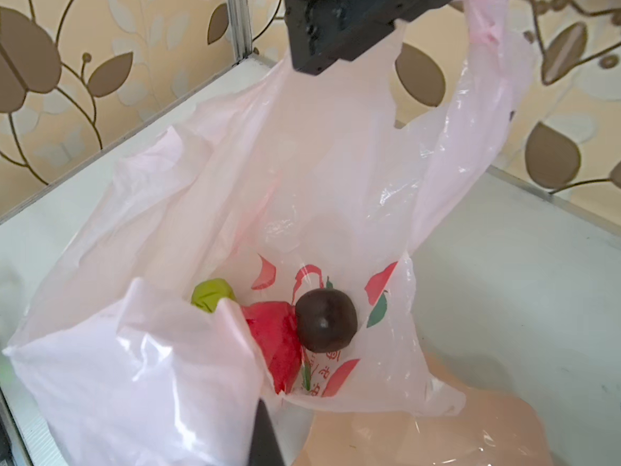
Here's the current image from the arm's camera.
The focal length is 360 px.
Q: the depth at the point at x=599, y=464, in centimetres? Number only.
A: 42
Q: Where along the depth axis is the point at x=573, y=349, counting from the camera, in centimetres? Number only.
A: 48
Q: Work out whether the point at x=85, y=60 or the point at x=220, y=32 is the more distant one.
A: point at x=220, y=32
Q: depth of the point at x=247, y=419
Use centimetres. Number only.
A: 8
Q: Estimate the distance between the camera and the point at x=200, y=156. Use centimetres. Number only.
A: 24
